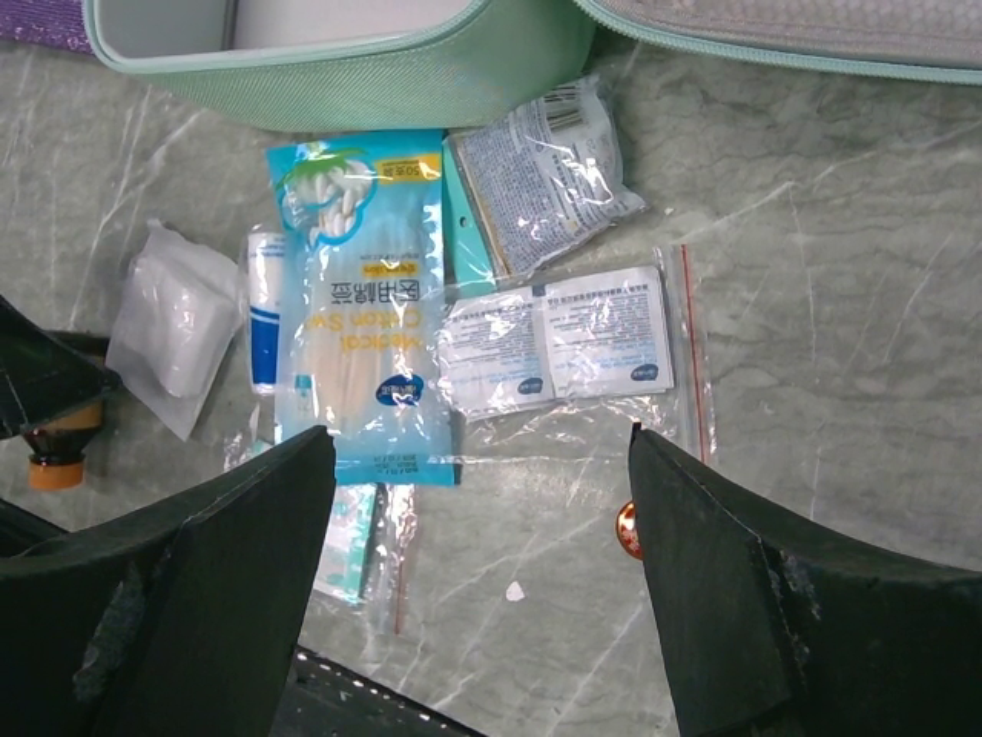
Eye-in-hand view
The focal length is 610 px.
- How long is the blue packet seen at column 359, row 198 please?
- Around 17.3 cm
- Estimate how far from the lens the blue packet seen at column 359, row 198 is.
- Around 29.1 cm
